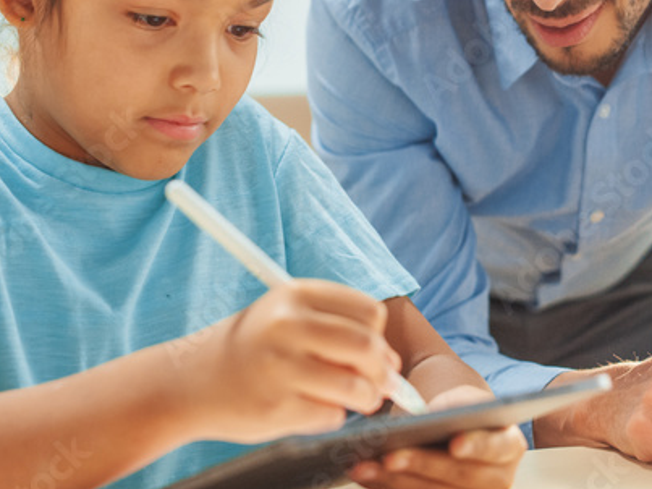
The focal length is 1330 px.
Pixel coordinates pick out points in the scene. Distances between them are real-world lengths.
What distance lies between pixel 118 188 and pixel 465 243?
500 mm

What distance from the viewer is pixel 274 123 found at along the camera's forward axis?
1.16 meters

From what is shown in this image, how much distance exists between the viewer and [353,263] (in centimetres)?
107

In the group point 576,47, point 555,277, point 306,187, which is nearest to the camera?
point 306,187

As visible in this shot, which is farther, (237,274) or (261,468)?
(237,274)

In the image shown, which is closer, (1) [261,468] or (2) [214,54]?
(1) [261,468]

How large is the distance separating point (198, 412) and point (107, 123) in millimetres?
370

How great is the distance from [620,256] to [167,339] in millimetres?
743

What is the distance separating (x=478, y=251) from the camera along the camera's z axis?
63.4 inches

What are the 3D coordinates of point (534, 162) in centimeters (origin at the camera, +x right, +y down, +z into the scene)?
(23, -9, 148)

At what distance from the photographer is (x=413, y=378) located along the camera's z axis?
3.30 feet

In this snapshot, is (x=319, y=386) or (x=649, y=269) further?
(x=649, y=269)

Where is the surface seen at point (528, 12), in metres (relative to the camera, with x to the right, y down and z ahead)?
(0.20, -0.23, 1.27)

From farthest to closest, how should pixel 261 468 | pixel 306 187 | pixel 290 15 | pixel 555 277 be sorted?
pixel 290 15 → pixel 555 277 → pixel 306 187 → pixel 261 468

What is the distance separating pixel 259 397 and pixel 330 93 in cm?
85

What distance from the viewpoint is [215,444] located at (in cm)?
105

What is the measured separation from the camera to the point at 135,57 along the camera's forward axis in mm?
947

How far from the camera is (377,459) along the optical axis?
717 millimetres

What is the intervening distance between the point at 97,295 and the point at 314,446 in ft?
1.44

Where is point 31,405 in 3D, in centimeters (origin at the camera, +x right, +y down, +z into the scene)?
(-16, 9, 73)

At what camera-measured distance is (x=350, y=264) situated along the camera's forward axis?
1.07 meters

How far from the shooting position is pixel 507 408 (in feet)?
2.04

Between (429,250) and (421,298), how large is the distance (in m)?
0.05
